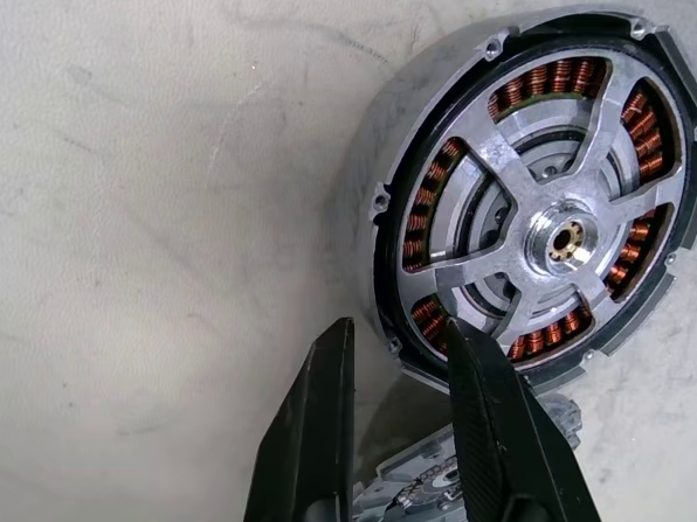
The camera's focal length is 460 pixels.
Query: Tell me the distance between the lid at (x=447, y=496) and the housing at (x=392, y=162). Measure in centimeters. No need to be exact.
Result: It comes to 11 cm.
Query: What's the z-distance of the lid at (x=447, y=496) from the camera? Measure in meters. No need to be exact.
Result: It's 0.14 m away.
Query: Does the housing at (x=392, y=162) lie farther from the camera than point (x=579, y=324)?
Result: No.
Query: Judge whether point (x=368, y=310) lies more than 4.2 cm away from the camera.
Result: Yes.
